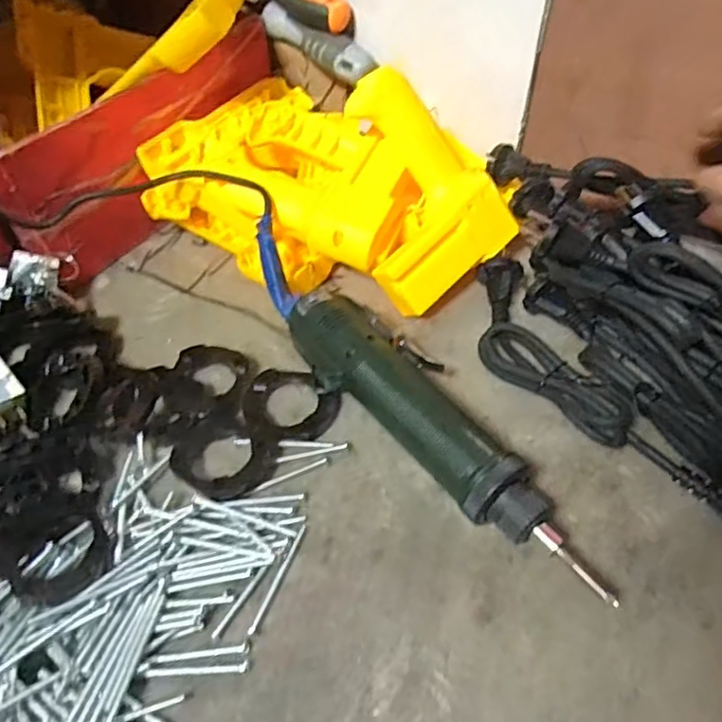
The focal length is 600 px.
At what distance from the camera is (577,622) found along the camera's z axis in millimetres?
303

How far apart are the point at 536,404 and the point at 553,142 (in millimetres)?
227

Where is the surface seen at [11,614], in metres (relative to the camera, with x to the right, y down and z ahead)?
(-0.175, 0.127, 0.303)

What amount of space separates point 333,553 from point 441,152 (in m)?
0.283

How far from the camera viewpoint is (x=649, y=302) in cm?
34.6

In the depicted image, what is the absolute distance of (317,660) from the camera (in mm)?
298

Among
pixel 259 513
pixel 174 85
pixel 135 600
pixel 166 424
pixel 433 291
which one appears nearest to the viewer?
pixel 135 600

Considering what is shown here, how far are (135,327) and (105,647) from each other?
0.232 m

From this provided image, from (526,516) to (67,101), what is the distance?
1.478 ft

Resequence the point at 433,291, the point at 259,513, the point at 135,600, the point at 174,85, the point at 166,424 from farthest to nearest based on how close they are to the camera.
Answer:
the point at 174,85 → the point at 433,291 → the point at 166,424 → the point at 259,513 → the point at 135,600

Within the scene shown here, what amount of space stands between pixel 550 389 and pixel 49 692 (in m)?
0.312

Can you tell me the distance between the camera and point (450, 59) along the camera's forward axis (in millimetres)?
483

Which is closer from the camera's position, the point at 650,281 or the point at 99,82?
the point at 650,281

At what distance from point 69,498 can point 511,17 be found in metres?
0.439

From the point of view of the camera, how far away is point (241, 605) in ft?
1.030

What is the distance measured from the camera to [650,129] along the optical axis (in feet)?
1.454

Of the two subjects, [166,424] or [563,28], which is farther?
[563,28]

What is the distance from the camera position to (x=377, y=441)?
0.376m

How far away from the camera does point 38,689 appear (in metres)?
0.282

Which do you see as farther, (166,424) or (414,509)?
(166,424)

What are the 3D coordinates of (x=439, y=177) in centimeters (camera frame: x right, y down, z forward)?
(5.6, -13.1, 43.1)

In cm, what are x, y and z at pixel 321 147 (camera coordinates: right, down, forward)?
(-3.1, -17.1, 48.2)

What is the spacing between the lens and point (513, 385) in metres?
0.396
